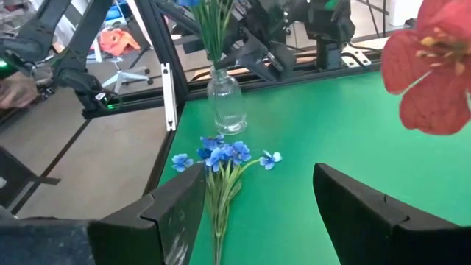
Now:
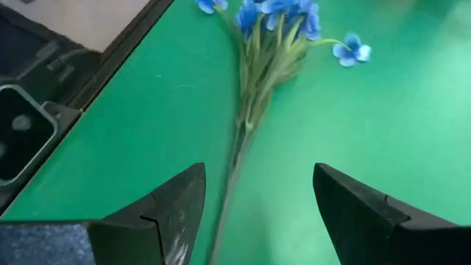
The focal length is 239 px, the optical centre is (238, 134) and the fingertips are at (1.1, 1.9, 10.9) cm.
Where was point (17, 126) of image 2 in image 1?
out of view
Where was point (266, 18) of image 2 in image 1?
[212, 167]
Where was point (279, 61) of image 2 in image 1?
[224, 188]
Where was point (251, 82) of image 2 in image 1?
[214, 206]
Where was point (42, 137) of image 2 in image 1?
out of view
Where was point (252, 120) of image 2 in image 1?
[219, 230]
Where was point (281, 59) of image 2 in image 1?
[226, 187]
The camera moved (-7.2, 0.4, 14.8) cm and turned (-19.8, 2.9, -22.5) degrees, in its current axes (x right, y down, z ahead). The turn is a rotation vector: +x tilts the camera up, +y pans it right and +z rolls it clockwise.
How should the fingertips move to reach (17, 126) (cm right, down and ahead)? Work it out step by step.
In image 1: out of view, so can't triangulate
Depth by eye ≈ 12.6 cm
Right of the camera ≈ -11.9 cm
Down from the camera ≈ -0.4 cm
From the fingertips = (right, down, depth) - fingertips = (-11.9, -0.4, 12.6) - (1.1, 1.9, 10.9) = (-13.0, -2.3, 1.7) cm
Between the fingers? no
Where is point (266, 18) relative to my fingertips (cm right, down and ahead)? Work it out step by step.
In image 1: (212, 167)
Lens distortion: small
Without the rotation = (212, 167) rotated by (19.8, -2.9, 22.5) degrees = (205, 70)
Parallax in x = 205 - 266 = -61 px
Pixels from centre = 205 - 238 = -33 px
Depth = (focal length * move right - pixels from centre * move ahead) / parallax = (239 * (-7.2) - (-33) * 14.8) / (-61) = (-1720.8 - (-488.4)) / (-61) = -1232.4 / (-61) = 20.2 cm
Right of the camera = (x - centre x) * depth / focal length = (266 - 238) * 20.2 / 239 = 2.4 cm
Down from the camera = (y - centre y) * depth / focal length = (18 - 134) * 20.2 / 239 = -9.8 cm
From the fingertips = (right, down, depth) - fingertips = (2.4, -9.8, 20.2) - (1.1, 1.9, 10.9) = (1.3, -11.7, 9.3) cm
Between the fingers? no
